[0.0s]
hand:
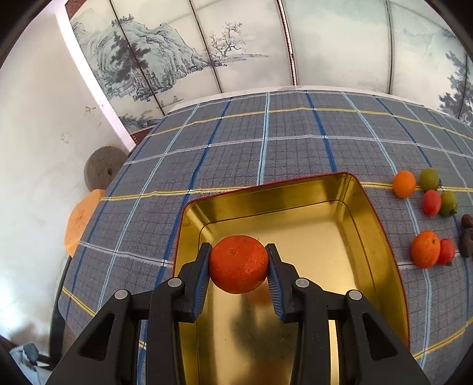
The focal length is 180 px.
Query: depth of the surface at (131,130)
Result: 137.7 cm
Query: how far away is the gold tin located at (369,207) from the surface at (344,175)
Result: 4.2 cm
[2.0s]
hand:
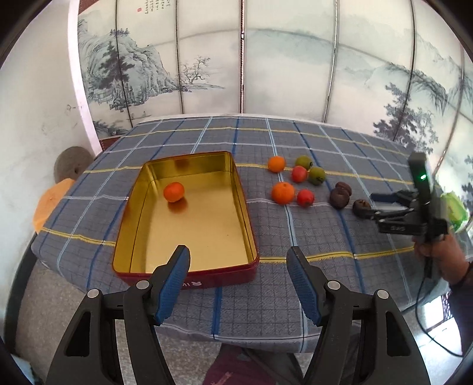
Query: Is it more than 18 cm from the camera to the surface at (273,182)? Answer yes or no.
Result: Yes
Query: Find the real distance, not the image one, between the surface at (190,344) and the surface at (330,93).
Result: 145.9 cm
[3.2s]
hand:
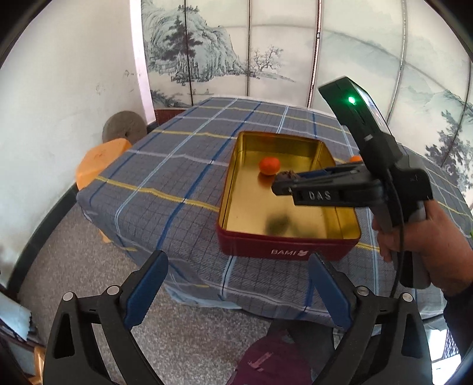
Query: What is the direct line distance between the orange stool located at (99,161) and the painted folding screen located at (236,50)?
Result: 112.5 cm
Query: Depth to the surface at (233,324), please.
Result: 66.2 cm
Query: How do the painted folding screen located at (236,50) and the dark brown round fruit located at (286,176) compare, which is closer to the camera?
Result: The dark brown round fruit
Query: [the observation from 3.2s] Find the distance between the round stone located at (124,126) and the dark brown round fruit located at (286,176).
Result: 165.0 cm
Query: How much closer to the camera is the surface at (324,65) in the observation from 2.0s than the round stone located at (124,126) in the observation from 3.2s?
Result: 60.1 cm
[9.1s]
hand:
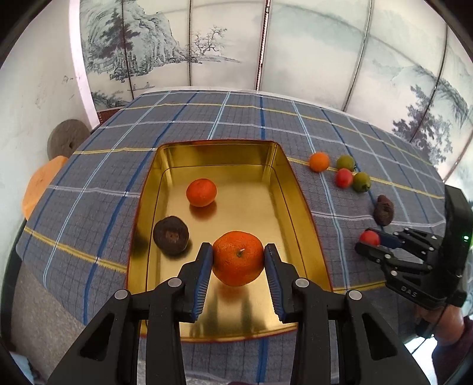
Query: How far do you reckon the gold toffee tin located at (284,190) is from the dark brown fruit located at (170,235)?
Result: 15.8 cm
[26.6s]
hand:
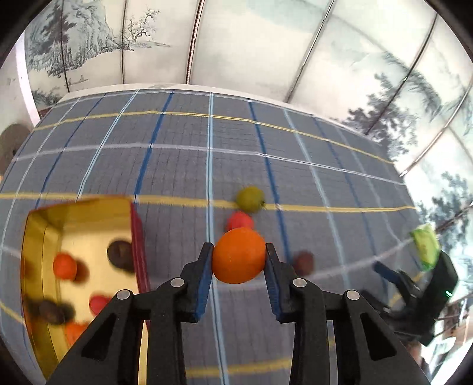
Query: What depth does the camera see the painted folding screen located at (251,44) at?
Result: 56.3 cm
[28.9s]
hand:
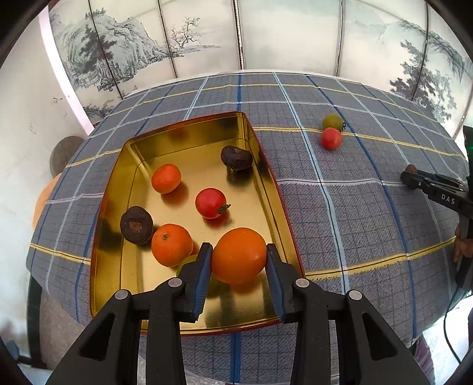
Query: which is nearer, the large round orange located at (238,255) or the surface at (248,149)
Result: The large round orange located at (238,255)
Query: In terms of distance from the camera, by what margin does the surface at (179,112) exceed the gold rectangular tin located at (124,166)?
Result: 13.4 cm
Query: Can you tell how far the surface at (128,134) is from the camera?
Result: 32.8 cm
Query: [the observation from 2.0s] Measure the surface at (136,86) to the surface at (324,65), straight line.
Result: 130.1 cm
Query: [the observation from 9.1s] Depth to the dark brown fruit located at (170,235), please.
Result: 18.0 cm
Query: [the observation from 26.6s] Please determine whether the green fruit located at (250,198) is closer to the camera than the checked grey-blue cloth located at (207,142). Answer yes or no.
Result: Yes
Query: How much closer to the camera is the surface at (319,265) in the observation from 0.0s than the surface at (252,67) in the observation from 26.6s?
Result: 50.2 cm
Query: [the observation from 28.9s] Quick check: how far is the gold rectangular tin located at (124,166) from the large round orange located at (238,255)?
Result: 20.7 cm
